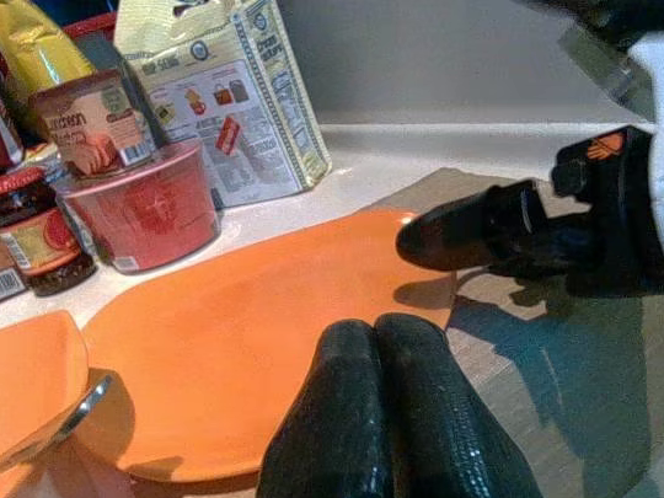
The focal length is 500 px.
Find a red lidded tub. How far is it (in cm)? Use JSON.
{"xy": [142, 202], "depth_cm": 39.1}
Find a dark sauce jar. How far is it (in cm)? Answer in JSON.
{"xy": [30, 235], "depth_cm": 41.1}
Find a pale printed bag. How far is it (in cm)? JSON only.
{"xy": [228, 92], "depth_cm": 44.0}
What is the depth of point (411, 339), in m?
0.08
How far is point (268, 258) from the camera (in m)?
0.36
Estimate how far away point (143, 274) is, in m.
0.42
